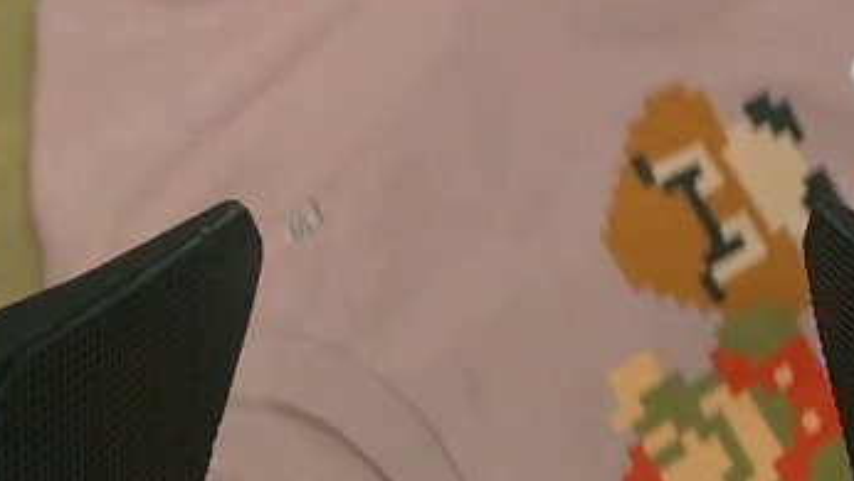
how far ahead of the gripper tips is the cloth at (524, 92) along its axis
Around 176 millimeters.
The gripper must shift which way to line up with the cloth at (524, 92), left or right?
Left.
